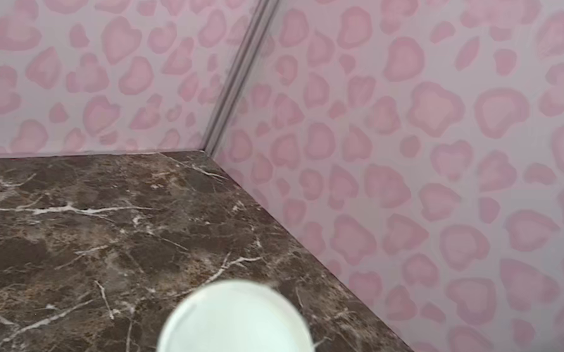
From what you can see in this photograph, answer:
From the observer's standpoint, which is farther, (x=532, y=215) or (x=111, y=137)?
(x=111, y=137)

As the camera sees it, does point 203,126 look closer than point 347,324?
No

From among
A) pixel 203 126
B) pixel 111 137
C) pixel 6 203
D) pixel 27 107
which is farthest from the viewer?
pixel 203 126

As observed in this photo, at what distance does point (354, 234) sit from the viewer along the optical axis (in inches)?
32.29

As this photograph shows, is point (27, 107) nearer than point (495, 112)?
Yes

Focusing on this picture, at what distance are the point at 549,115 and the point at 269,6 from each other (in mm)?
515

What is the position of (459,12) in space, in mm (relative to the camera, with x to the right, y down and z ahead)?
(276, -245, 708)

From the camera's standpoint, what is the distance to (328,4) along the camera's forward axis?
820mm

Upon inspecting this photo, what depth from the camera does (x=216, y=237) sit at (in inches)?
26.93

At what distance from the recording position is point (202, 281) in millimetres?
581

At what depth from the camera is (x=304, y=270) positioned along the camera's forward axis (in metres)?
0.74

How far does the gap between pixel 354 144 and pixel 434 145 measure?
13.9 cm

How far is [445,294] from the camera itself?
2.441 ft

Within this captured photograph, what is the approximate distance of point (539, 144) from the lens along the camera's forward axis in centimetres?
66.7

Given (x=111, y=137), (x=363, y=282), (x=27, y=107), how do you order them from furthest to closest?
(x=363, y=282) > (x=111, y=137) > (x=27, y=107)

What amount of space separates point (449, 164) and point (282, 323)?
71.8 centimetres

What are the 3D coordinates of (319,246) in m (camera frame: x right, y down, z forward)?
(0.067, 0.130, 0.860)

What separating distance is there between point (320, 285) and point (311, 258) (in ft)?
0.22

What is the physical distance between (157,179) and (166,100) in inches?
6.44

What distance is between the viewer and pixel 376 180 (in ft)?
2.60

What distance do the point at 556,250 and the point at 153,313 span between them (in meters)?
0.57

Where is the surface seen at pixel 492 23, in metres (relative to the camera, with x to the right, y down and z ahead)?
(0.315, -0.219, 0.687)

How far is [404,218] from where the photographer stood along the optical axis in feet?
2.54
